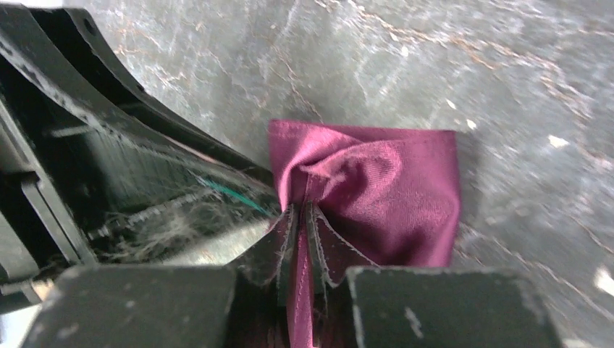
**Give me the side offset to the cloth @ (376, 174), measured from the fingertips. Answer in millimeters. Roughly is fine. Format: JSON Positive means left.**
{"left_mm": -30}

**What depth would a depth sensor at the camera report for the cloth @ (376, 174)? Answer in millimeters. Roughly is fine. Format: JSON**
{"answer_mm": 125}

